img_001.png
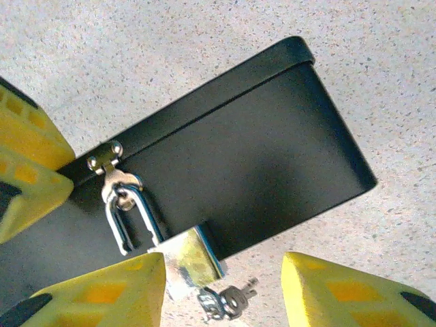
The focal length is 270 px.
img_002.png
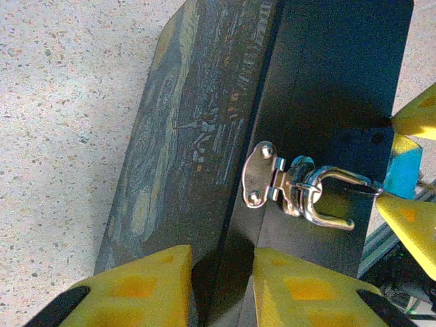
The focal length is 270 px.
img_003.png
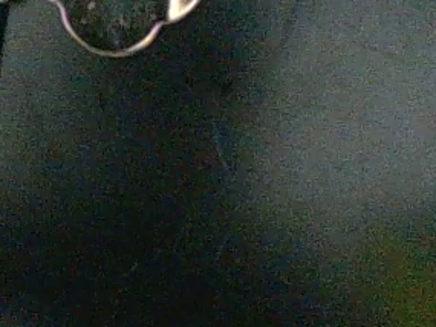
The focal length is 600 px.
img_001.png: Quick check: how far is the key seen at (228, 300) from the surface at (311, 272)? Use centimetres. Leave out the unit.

7.6

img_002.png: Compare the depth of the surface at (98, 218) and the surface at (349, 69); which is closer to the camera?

surface at (349, 69)

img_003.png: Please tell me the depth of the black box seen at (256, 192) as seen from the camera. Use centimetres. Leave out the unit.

8.1

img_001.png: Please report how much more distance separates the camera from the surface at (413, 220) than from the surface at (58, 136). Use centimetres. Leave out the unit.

11.8

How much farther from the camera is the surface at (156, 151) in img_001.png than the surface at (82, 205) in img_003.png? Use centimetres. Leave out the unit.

6.2

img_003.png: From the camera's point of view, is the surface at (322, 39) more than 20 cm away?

No

